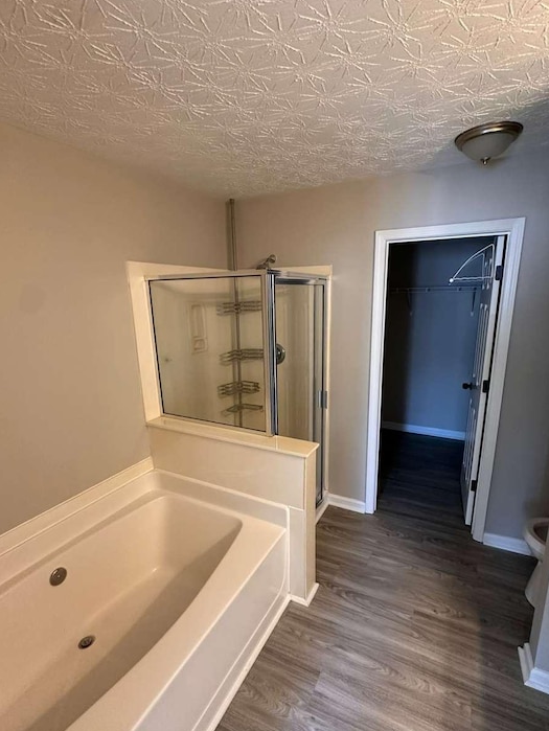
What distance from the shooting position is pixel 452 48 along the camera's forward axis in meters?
1.08

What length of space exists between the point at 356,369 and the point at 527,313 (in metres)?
1.08

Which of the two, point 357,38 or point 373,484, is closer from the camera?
point 357,38

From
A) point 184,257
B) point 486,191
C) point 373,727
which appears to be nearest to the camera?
point 373,727

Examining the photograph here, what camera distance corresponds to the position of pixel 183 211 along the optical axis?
240 centimetres

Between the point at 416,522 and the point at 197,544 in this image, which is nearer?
the point at 197,544

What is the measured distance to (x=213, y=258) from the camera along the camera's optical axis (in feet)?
8.96

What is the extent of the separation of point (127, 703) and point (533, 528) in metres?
2.17

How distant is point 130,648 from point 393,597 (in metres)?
1.39

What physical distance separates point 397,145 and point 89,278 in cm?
166

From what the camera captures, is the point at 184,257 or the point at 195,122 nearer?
the point at 195,122

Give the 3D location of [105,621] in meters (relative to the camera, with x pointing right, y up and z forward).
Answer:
(-0.85, -1.30, 1.79)

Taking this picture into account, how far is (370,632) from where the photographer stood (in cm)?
176

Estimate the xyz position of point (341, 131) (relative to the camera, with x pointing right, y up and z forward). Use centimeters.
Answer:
(30, 102, 162)

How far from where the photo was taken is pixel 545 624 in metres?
1.42

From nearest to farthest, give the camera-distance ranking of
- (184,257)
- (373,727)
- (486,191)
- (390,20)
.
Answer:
(390,20) → (373,727) → (486,191) → (184,257)

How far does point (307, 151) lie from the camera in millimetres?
1848

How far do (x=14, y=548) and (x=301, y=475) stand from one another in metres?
1.34

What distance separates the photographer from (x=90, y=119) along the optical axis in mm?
1481

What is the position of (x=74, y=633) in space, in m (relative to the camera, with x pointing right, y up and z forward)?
(-0.96, -1.30, 1.71)

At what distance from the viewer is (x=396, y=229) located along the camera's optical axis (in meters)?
2.30

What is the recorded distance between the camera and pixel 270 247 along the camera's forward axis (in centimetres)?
274

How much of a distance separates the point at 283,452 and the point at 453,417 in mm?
3033
